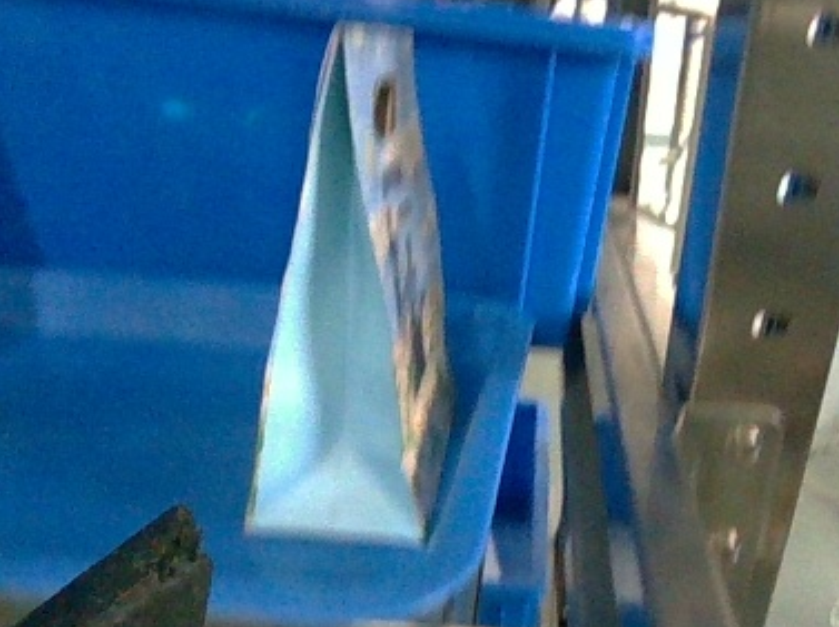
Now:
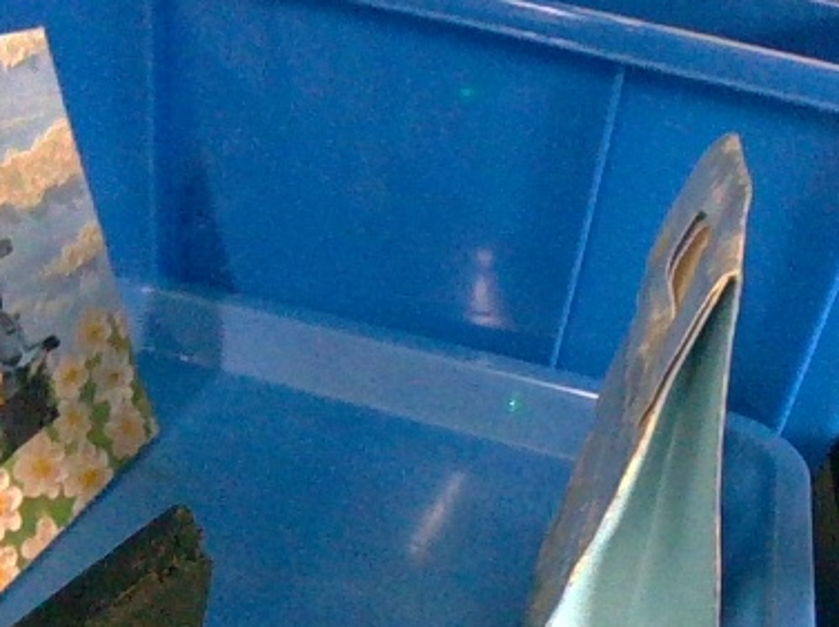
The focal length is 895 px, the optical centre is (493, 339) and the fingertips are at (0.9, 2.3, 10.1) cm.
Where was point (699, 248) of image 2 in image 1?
[388, 105]
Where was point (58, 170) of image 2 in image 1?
out of view
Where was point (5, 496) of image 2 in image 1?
out of view
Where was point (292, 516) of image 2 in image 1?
[101, 410]
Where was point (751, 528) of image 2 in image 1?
[487, 361]
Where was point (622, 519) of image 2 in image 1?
[314, 249]
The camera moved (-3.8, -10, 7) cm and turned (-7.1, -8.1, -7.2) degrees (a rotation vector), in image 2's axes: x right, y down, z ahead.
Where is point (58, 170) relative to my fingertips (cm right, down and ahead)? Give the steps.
In image 1: out of view, so can't triangulate
Estimated depth ≈ 29.6 cm
Right of the camera ≈ -14.5 cm
Down from the camera ≈ -5.7 cm
From the fingertips = (right, down, depth) - fingertips = (-14.5, -5.7, 29.6) - (0.9, 2.3, 10.1) = (-15.4, -8.0, 19.5) cm
Between the fingers? no
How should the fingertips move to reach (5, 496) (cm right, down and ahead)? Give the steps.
In image 1: out of view, so can't triangulate
Estimated depth ≈ 27.8 cm
Right of the camera = (x - centre x) × depth / focal length = (5 - 493) × 27.8 / 895 = -15.2 cm
Down from the camera = (y - centre y) × depth / focal length = (496 - 339) × 27.8 / 895 = 4.9 cm
From the fingertips = (right, down, depth) - fingertips = (-15.2, 4.9, 27.8) - (0.9, 2.3, 10.1) = (-16.1, 2.6, 17.7) cm
Between the fingers? no
